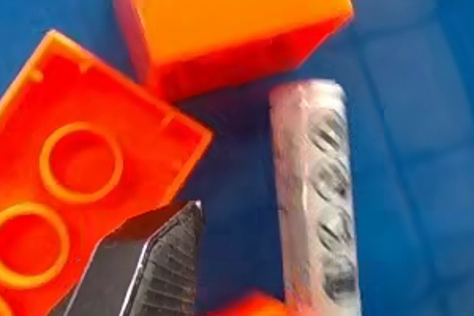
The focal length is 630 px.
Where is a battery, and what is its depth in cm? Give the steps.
Pixel: (305, 109)
Edges: (280, 219), (352, 213)
Size in pixels = √((352 − 280)² + (219 − 213)²) = 72 px
True size ≈ 1.3 cm
Distance from the camera = focal length × true size ÷ size in pixels = 630 × 1.3 ÷ 72 = 11.4 cm
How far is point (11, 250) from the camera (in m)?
0.102
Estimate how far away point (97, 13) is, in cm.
12.3
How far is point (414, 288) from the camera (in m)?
0.131
